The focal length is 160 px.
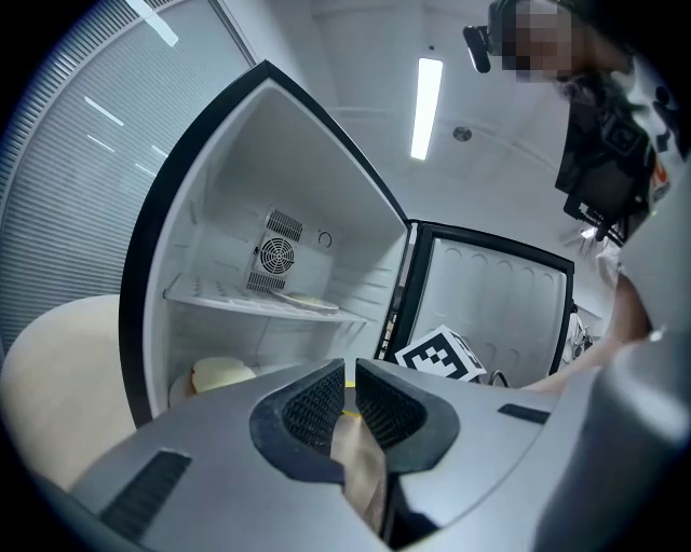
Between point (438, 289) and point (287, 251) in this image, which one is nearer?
point (438, 289)

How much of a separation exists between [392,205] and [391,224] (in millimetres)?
61

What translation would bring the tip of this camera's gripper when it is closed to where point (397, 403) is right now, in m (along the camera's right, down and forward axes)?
(0.016, 0.008, -0.045)

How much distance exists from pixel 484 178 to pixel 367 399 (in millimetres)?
3484

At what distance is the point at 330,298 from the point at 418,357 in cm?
32.1

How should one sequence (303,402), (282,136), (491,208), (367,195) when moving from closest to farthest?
1. (303,402)
2. (282,136)
3. (367,195)
4. (491,208)

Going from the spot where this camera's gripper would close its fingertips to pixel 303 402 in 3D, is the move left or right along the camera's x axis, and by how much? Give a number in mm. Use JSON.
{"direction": "left", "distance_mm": 28}

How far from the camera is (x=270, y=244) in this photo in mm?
333

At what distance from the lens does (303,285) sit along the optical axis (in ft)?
1.381

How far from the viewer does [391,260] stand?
0.370 meters

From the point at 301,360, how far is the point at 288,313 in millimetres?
283

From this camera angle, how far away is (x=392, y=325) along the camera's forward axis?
0.339 metres

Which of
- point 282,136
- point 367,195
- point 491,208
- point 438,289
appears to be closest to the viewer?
point 282,136

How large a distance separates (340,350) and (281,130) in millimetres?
447

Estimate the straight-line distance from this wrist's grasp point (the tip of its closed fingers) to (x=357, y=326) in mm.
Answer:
278

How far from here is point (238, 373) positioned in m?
0.215

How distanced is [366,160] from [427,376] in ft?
0.914

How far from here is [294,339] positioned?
16.28 inches

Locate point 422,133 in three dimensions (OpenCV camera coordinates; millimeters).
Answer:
(824, -1566, 1336)

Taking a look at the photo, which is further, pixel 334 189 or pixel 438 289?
pixel 438 289

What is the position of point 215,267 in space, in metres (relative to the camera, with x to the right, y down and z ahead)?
(-0.249, -0.016, 0.260)

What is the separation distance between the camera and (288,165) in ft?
0.741

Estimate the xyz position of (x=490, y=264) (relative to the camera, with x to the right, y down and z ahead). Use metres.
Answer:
(0.305, -0.025, 0.280)

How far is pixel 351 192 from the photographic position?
10.85 inches

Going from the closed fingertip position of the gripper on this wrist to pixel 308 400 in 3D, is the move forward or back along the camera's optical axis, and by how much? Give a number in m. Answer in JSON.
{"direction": "back", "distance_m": 0.042}

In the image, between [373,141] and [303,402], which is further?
[373,141]

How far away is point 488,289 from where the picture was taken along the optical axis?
27.4 centimetres
